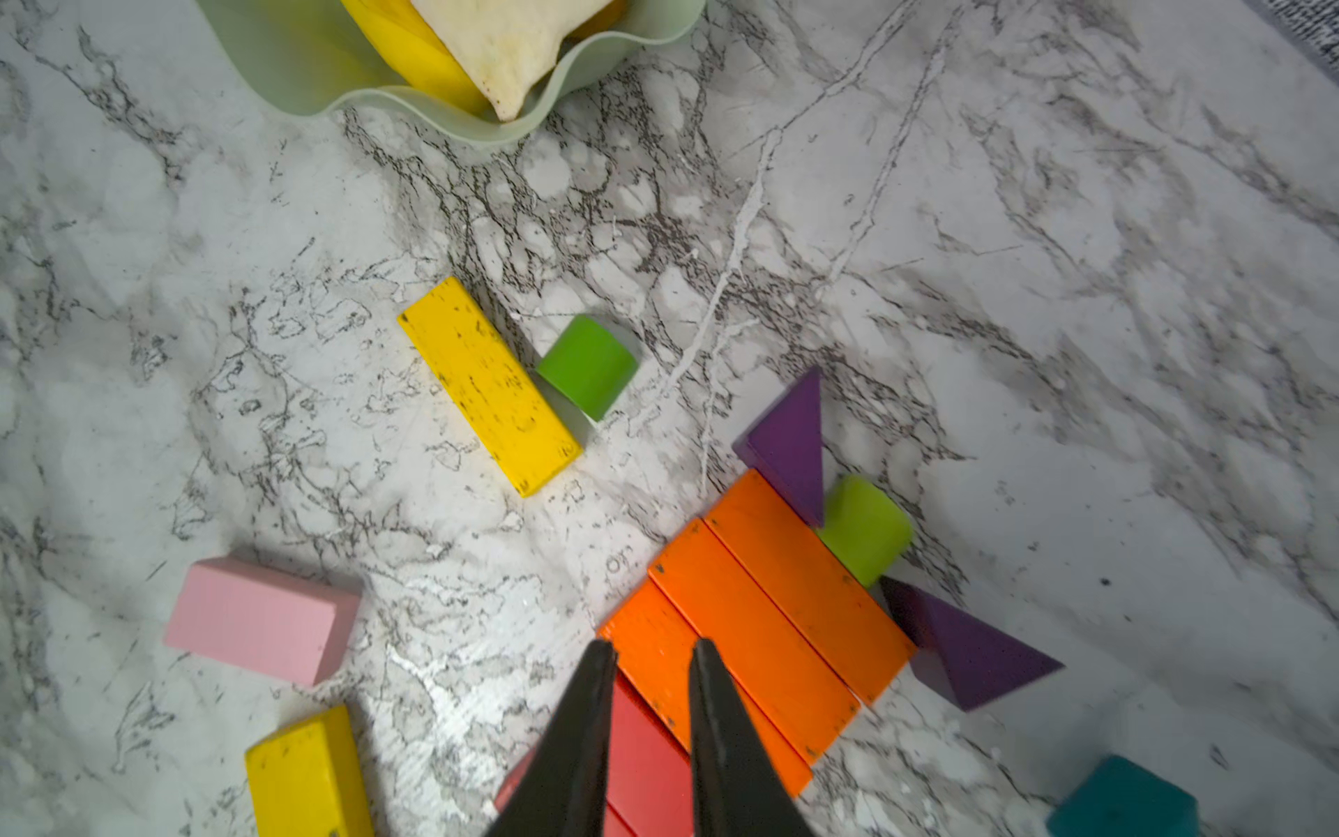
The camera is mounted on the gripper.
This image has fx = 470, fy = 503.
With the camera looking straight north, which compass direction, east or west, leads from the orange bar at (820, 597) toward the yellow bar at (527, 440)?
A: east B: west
B
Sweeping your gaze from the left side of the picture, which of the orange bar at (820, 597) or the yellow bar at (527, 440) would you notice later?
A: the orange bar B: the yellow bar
A
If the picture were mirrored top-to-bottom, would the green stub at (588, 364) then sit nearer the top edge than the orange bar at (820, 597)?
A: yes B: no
B
